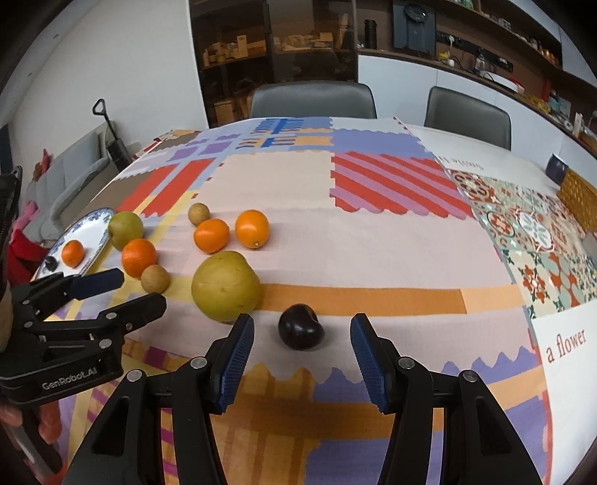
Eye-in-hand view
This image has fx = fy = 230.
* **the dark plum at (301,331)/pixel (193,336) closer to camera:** the dark plum at (301,331)
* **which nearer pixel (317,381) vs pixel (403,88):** pixel (317,381)
